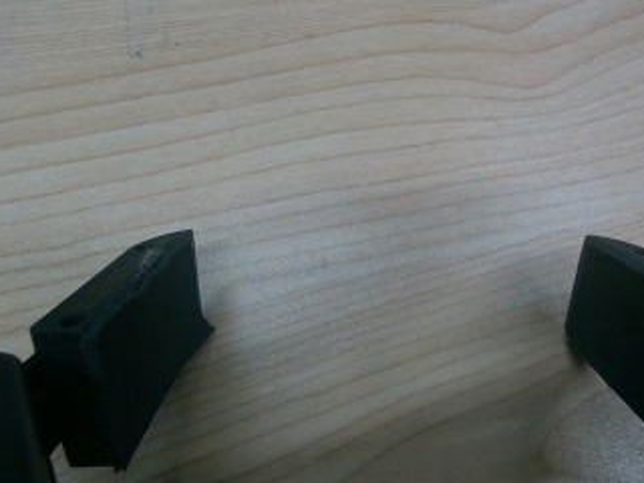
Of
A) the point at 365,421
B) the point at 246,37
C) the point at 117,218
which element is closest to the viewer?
the point at 365,421

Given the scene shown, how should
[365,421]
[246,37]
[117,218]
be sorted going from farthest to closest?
1. [246,37]
2. [117,218]
3. [365,421]

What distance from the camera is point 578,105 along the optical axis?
125 millimetres

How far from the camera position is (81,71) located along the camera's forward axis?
5.49 inches

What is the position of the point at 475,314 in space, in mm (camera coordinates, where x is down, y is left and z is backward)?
(17, -36, -99)

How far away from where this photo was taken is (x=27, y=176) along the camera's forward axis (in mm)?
123

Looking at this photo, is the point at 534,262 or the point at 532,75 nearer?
the point at 534,262

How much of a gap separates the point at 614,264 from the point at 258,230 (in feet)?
0.254

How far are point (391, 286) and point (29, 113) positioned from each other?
4.62 inches

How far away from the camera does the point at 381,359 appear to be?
0.096m

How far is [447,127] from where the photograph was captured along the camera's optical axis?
0.405 feet

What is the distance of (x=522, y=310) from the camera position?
0.099m

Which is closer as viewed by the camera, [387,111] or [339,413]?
[339,413]

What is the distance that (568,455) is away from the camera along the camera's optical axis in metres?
0.085

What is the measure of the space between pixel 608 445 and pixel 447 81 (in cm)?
10.4

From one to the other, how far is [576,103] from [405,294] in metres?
0.081

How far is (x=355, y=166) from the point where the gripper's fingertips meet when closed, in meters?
0.030

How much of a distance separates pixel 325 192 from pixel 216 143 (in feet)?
0.114

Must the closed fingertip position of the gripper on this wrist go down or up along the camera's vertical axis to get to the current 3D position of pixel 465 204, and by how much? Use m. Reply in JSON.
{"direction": "up", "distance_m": 0.017}

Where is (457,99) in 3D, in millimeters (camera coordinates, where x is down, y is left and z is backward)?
(-42, -41, -128)

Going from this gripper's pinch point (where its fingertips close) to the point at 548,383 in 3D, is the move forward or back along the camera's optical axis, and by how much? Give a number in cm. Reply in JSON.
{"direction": "back", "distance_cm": 2.1}

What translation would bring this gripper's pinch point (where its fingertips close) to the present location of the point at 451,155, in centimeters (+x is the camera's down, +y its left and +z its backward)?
(-3.1, -2.1, -0.6)

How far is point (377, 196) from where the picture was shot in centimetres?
11.5

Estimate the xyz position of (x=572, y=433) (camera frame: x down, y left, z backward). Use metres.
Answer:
(0.040, -0.052, -0.087)

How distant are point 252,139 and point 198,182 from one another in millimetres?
19

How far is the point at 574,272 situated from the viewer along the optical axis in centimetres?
10.3
